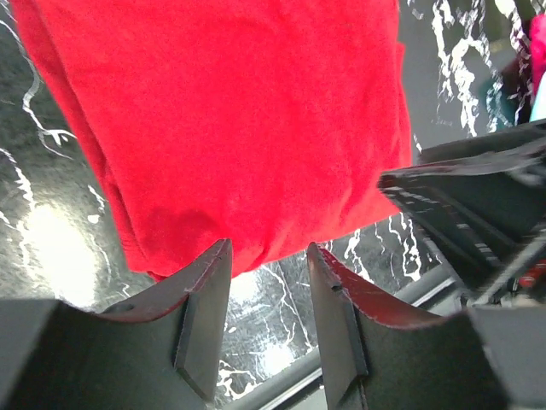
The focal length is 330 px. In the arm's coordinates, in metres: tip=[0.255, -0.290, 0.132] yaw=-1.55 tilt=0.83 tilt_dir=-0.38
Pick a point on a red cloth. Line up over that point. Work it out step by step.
Red cloth: at (247, 121)
Spot straight below the gripper: (217, 219)
Error right in the picture ≈ 0.019 m
Error up in the picture ≈ 0.069 m
Picture right, in the arm's axes = (cos(yaw), sin(yaw)) = (cos(-1.55), sin(-1.55)) = (0.021, -1.000)
Picture up, in the arm's axes = (-sin(yaw), cos(yaw)) = (1.000, 0.021)
Move = error right · picture right + error up · picture up = 0.019 · (0.021, -1.000) + 0.069 · (1.000, 0.021) = (0.069, -0.018) m
New position = tip + move = (0.255, -0.290) + (0.069, -0.018) = (0.324, -0.308) m
Distance to move = √(0.069² + (-0.018)²) = 0.071 m
Lined up before the move (within 0.02 m)? 0.071 ≥ 0.02, so no
